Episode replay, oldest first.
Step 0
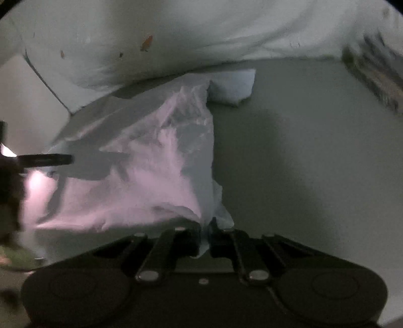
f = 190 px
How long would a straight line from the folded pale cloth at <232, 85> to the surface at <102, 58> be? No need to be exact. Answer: 572 millimetres
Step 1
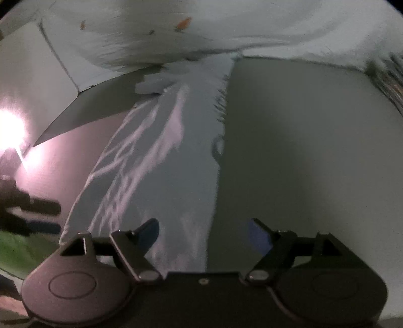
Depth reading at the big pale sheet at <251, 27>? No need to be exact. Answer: 400 millimetres
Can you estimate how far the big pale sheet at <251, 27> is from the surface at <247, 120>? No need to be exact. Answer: 340 millimetres
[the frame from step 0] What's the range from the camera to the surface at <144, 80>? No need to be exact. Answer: 670 millimetres
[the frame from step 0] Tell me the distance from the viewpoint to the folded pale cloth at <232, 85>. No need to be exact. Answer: 429 millimetres
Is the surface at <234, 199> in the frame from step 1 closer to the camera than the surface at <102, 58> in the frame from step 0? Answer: yes
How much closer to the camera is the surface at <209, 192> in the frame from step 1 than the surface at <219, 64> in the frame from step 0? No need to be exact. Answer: 322 millimetres
